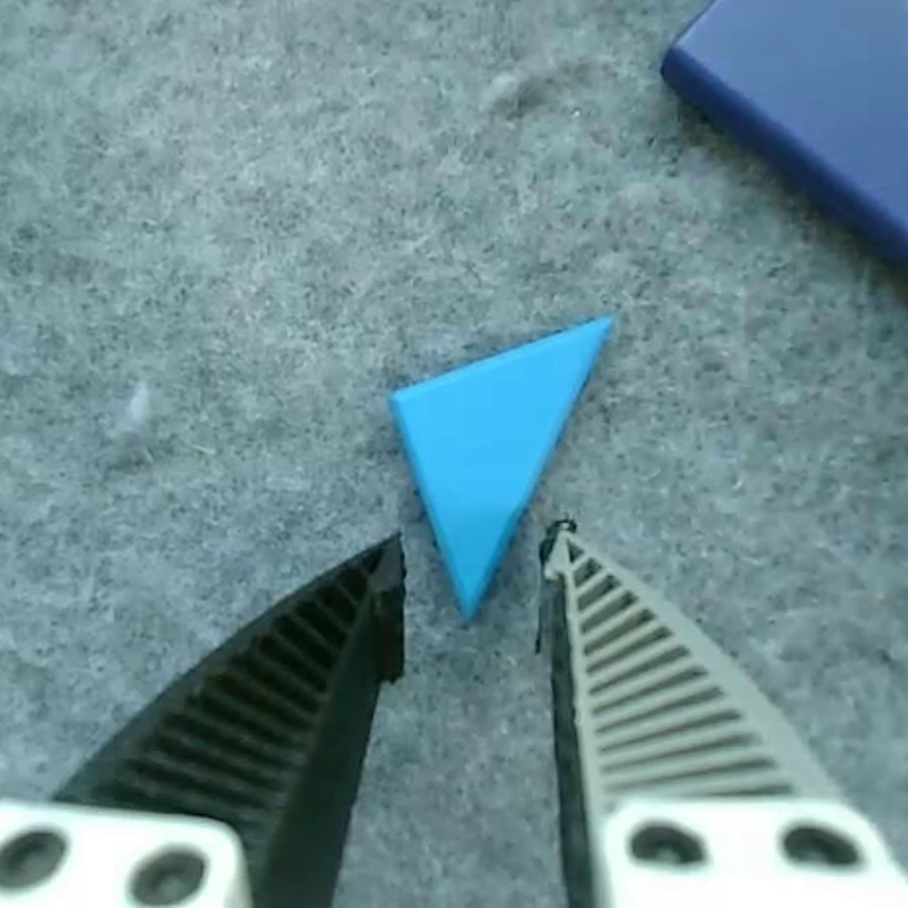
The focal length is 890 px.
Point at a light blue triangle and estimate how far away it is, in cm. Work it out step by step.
Pixel: (490, 437)
Edges: (391, 399), (541, 469)
Apparent size = √((541 - 391)² + (469 - 399)²) = 166 px
True size ≈ 2.4 cm
Distance = focal length · true size / apparent size = 890 · 2.4 / 166 = 12.9 cm
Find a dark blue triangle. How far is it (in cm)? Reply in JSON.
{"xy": [832, 81], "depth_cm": 12.4}
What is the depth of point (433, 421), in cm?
12.9
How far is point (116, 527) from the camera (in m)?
0.143
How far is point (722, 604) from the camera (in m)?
0.129
